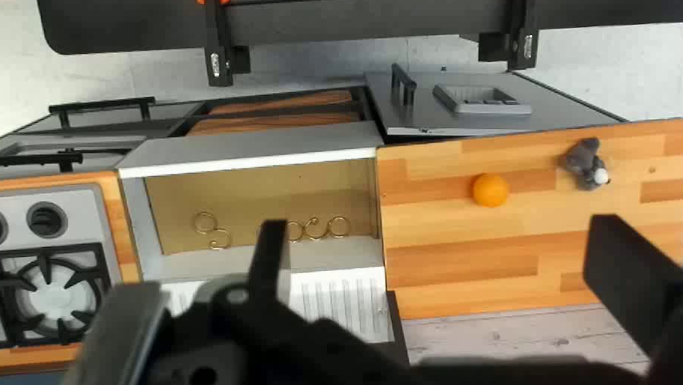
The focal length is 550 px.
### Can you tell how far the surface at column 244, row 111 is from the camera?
around 1.018 m

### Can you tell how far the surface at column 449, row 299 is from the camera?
around 0.723 m

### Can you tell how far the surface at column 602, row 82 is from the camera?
around 1.158 m

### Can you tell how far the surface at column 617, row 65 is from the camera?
around 1.145 m

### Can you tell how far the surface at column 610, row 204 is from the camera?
around 0.671 m

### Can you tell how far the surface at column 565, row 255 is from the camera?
around 0.697 m

